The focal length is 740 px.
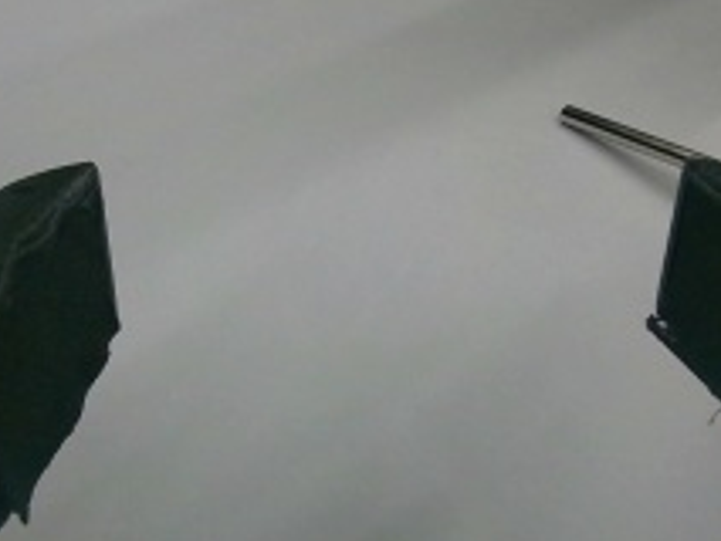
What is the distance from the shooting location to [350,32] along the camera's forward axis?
277 millimetres

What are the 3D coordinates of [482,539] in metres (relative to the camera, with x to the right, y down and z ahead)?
(0.023, 0.051, 0.142)

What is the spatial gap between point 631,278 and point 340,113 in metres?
0.105

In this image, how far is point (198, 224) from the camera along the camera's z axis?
0.199 meters

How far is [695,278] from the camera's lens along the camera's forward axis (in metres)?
0.094

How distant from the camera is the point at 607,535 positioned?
144 mm

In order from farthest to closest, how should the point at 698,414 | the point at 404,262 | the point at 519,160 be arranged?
1. the point at 519,160
2. the point at 404,262
3. the point at 698,414

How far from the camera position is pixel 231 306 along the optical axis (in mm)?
180

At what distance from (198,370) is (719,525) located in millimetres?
112

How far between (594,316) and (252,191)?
9.9cm

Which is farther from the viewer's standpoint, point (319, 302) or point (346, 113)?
point (346, 113)

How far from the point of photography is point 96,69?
0.821ft

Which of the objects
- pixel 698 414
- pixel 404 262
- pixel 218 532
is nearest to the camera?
pixel 218 532

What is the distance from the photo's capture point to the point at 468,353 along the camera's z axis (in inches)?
6.86

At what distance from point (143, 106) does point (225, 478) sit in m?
0.137

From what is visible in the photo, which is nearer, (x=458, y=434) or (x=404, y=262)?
(x=458, y=434)

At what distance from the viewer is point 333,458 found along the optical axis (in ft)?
0.501

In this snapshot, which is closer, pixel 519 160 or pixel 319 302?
pixel 319 302

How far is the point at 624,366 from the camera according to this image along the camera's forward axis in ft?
0.570

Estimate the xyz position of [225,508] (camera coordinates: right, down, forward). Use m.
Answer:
(-0.026, 0.046, 0.143)

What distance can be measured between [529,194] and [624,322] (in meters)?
0.050

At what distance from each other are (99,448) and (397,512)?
62 millimetres

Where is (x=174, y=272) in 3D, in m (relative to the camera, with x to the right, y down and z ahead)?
(-0.047, 0.000, 0.186)
